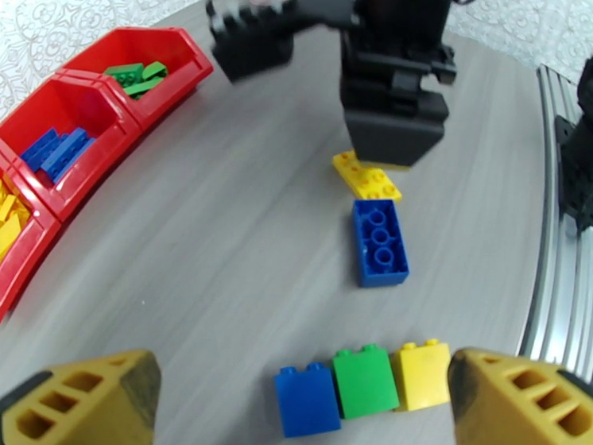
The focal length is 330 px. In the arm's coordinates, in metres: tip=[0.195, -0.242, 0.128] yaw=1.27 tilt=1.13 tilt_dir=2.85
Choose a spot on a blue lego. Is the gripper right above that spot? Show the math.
Blue lego: at (306, 396)
Where the gripper would land: (302, 401)
Error right in the image ~ 0.002 m
Error up in the image ~ 0.003 m
Image right, in the arm's axes = (cos(yaw), sin(yaw)) = (cos(1.27), sin(1.27)) = (0.296, 0.955)
Image up, in the arm's axes = (-sin(yaw), cos(yaw)) = (-0.955, 0.296)
Move = error right * image right + error up * image up = 0.002 * (0.296, 0.955) + 0.003 * (-0.955, 0.296) = (-0.002, 0.003) m
Goal = tip + move = (0.195, -0.242) + (-0.002, 0.003) = (0.193, -0.239) m
Length of the move = sqrt((-0.002)**2 + 0.003**2) = 0.004 m
Lined up (within 0.02 m)? 0.004 < 0.02, so yes
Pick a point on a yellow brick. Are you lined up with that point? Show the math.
Yellow brick: at (419, 367)
Where the gripper would land: (302, 401)
Error right in the image ~ 0.070 m
Error up in the image ~ 0.015 m
Image right, in the arm's axes = (cos(yaw), sin(yaw)) = (cos(1.27), sin(1.27)) = (0.296, 0.955)
Image up, in the arm's axes = (-sin(yaw), cos(yaw)) = (-0.955, 0.296)
Move = error right * image right + error up * image up = 0.070 * (0.296, 0.955) + 0.015 * (-0.955, 0.296) = (0.006, 0.071) m
Goal = tip + move = (0.195, -0.242) + (0.006, 0.071) = (0.201, -0.171) m
Length of the move = sqrt(0.006**2 + 0.071**2) = 0.071 m
Lined up (within 0.02 m)? 0.071 >= 0.02, so no
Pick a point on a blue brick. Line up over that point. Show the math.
Blue brick: at (59, 160)
Where the gripper would land: (302, 401)
Error right in the image ~ -0.248 m
Error up in the image ~ 0.192 m
Image right, in the arm's axes = (cos(yaw), sin(yaw)) = (cos(1.27), sin(1.27)) = (0.296, 0.955)
Image up, in the arm's axes = (-sin(yaw), cos(yaw)) = (-0.955, 0.296)
Move = error right * image right + error up * image up = -0.248 * (0.296, 0.955) + 0.192 * (-0.955, 0.296) = (-0.257, -0.180) m
Goal = tip + move = (0.195, -0.242) + (-0.257, -0.180) = (-0.062, -0.422) m
Length of the move = sqrt((-0.257)**2 + (-0.180)**2) = 0.314 m
Lined up before the move (within 0.02 m)? 0.314 >= 0.02, so no
